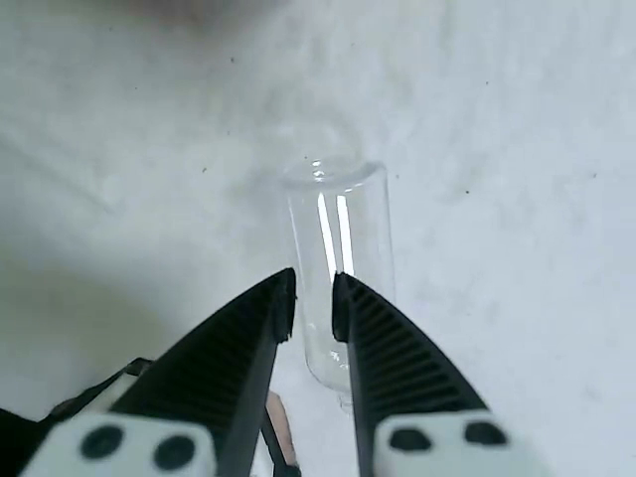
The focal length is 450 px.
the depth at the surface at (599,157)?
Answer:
19.3 centimetres
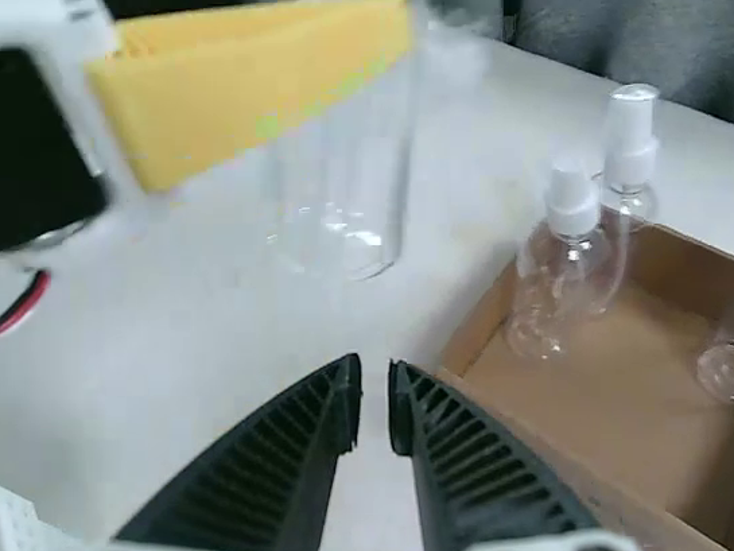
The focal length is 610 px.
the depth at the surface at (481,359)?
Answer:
36.6 centimetres
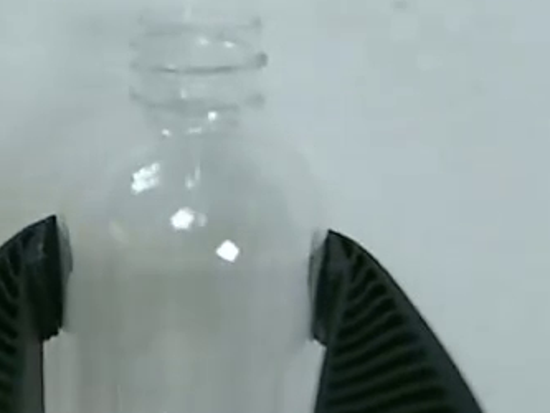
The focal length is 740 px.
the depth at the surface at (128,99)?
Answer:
14.4 centimetres
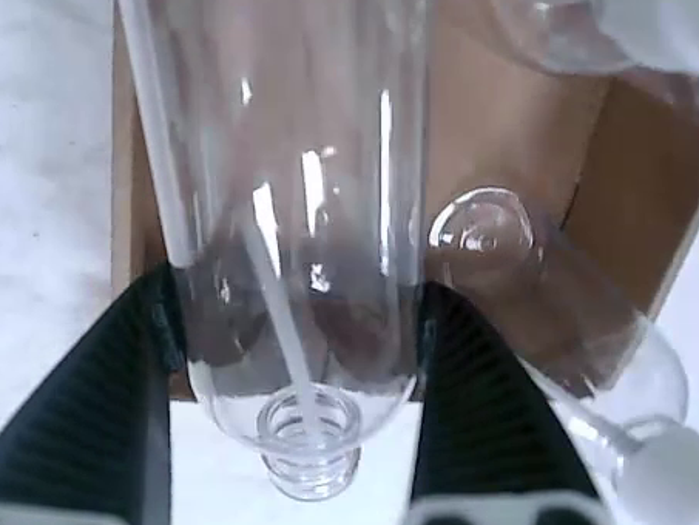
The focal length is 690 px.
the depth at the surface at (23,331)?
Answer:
23.0 centimetres
